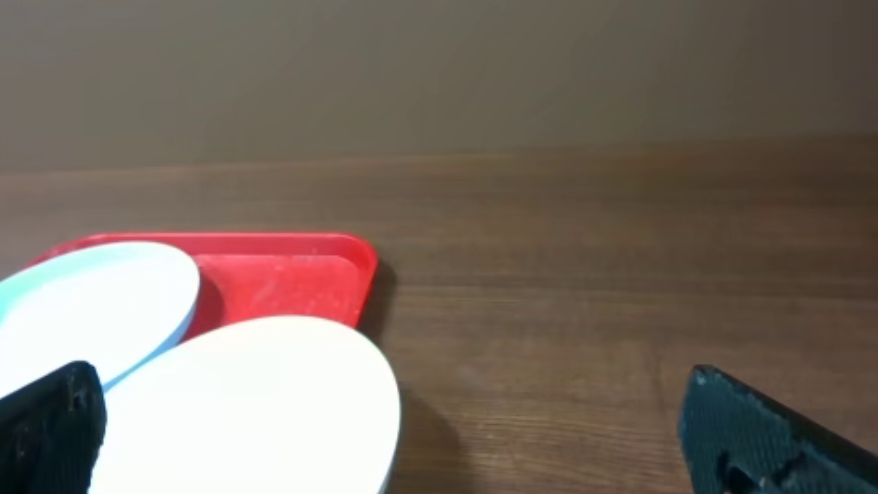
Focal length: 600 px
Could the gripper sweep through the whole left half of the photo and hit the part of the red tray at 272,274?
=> yes
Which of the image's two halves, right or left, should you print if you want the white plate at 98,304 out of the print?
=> right
